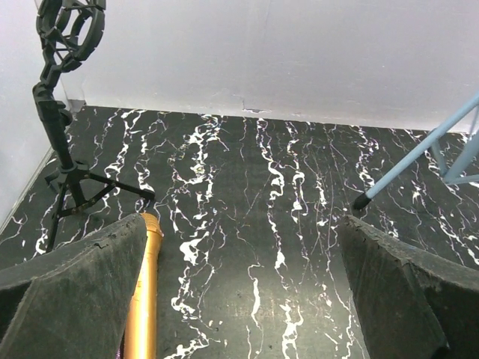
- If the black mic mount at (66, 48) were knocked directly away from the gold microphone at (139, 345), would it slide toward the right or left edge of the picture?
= left
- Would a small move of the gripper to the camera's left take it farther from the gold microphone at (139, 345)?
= no
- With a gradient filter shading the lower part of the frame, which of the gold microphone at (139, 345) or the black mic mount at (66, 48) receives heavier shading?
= the gold microphone
